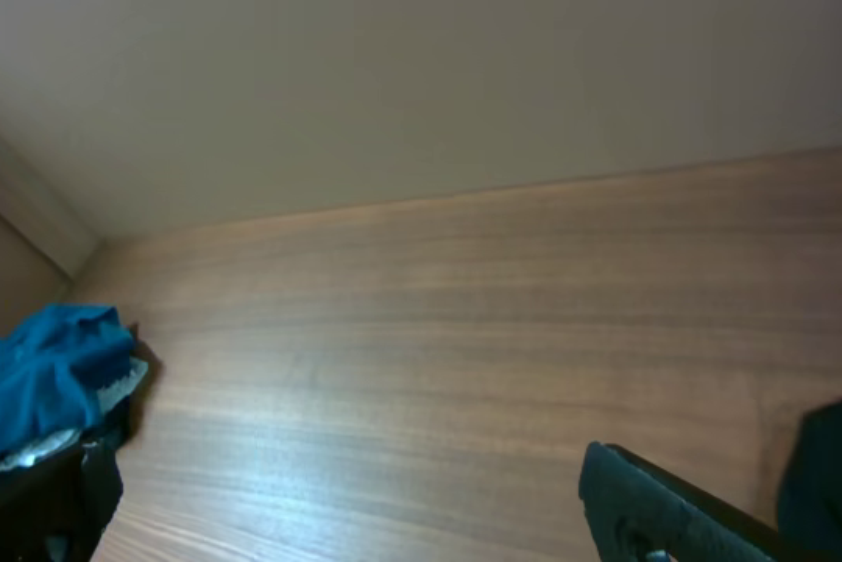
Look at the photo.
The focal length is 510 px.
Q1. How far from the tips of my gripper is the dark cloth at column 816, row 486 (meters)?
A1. 0.438 m

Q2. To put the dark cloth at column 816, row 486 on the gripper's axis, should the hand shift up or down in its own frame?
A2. down

